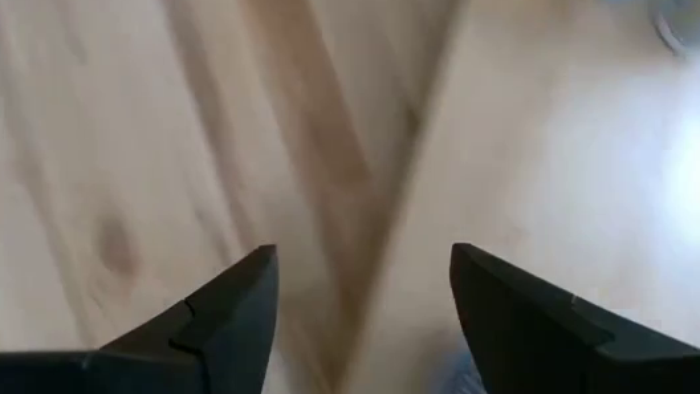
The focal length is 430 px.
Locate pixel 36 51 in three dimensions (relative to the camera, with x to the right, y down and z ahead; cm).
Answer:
(-17.2, -8.0, 22.4)

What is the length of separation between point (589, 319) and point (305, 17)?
24.1 cm

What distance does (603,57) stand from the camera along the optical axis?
0.844 ft

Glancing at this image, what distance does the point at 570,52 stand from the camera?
0.252m

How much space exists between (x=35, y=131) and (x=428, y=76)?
23.1 centimetres

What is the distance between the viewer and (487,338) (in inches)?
3.48

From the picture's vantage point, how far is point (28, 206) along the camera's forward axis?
218 mm

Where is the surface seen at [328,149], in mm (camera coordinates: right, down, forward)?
(-13, -29, 258)

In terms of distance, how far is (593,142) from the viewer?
251 mm

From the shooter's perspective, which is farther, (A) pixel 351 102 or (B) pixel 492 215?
(A) pixel 351 102

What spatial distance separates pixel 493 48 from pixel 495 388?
20.3cm

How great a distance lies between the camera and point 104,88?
23.1 centimetres

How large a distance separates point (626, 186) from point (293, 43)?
0.695 feet

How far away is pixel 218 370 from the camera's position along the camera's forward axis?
63 mm

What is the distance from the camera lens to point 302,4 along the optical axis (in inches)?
10.28

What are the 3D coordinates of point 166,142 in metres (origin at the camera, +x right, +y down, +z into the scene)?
(-0.104, -0.031, 0.237)

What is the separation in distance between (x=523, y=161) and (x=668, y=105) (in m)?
0.105

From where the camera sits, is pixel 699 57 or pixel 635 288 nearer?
pixel 635 288

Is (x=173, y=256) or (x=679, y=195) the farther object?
(x=679, y=195)

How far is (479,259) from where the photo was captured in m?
0.096

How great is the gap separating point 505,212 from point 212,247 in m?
0.162
